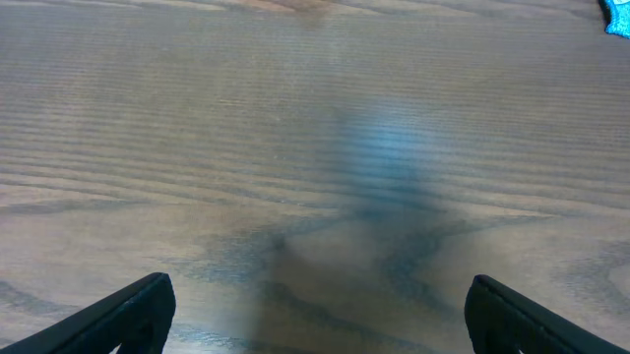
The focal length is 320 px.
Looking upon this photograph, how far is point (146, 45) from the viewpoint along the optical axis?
0.26 m

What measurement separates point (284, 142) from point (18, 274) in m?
0.17

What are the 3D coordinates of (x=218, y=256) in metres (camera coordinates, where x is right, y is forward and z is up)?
(-0.059, 0.187, -0.046)

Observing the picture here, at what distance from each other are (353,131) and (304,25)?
0.369 ft

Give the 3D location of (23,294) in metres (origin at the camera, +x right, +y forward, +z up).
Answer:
(-0.166, 0.179, -0.066)

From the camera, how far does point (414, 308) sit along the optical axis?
0.573 feet

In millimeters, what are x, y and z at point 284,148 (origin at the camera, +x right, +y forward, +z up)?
(-22, 217, 19)

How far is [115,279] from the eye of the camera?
0.18 metres

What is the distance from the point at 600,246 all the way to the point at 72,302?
307 millimetres

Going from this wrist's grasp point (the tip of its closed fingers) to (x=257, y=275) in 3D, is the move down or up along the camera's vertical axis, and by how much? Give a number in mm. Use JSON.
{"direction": "down", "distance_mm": 23}

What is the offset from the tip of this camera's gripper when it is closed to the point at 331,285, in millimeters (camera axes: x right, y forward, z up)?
(9, 85, -27)

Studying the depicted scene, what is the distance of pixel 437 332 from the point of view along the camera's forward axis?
0.17 meters

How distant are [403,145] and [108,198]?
196 millimetres

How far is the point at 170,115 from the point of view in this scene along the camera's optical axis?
9.03 inches

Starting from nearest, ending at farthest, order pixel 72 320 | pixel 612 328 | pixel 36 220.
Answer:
pixel 72 320, pixel 612 328, pixel 36 220

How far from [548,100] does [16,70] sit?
1.338 feet

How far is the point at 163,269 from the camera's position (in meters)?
0.18

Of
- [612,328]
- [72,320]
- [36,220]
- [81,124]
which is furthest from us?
[81,124]

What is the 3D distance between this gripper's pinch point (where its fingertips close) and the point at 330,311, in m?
0.09

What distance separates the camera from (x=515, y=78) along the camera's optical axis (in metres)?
0.24

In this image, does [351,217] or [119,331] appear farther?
[351,217]

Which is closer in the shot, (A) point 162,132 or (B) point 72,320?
(B) point 72,320

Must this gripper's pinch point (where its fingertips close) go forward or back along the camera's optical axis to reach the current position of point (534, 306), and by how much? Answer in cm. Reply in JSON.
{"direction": "back", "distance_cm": 2.3}

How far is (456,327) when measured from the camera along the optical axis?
6.71 inches

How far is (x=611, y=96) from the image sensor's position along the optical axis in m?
0.23

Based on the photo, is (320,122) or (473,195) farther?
(320,122)
